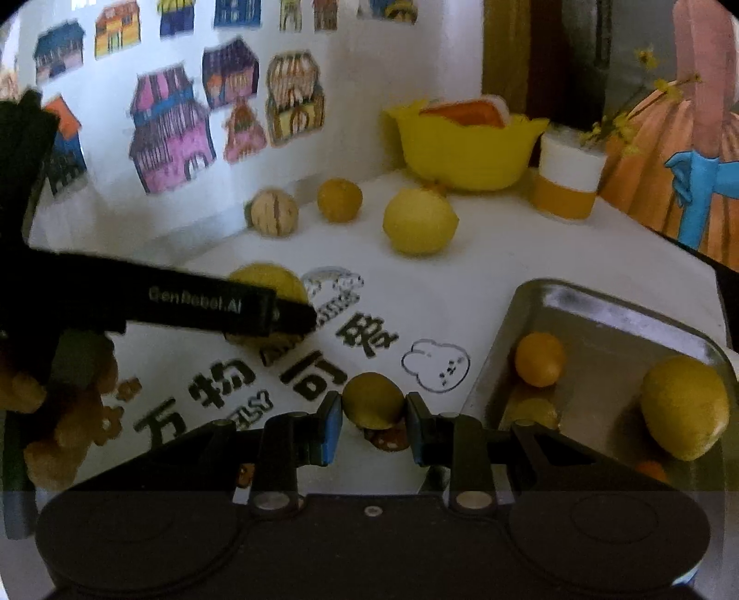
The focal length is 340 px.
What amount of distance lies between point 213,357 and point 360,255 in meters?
0.153

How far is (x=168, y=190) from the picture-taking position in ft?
0.817

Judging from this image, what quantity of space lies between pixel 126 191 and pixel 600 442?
38.2 cm

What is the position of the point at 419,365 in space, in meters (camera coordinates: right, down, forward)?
(0.028, 0.028, 0.204)

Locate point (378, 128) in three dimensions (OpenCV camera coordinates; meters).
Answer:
(0.007, -0.258, 0.419)

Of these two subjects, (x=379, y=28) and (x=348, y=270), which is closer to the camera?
(x=348, y=270)

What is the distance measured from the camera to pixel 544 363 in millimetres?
173

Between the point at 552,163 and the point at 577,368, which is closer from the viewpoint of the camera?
the point at 577,368

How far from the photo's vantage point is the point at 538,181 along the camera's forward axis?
355 millimetres

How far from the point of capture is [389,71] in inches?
14.95

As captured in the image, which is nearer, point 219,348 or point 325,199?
point 219,348

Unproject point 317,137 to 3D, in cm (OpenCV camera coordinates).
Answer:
(-6.3, -20.4, 34.8)

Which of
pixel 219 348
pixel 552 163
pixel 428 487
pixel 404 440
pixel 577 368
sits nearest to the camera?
pixel 428 487

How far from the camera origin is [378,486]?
5.82 inches

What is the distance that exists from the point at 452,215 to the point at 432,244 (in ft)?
0.101

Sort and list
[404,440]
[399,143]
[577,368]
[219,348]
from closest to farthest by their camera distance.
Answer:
[404,440], [577,368], [219,348], [399,143]

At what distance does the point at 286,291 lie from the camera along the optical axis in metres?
0.186

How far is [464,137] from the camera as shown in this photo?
1.052ft

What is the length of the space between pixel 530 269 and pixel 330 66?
307mm

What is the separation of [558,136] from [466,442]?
15.09 inches

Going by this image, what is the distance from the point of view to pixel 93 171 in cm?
19.0

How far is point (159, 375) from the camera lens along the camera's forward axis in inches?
7.72

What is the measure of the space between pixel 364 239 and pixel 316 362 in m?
0.153
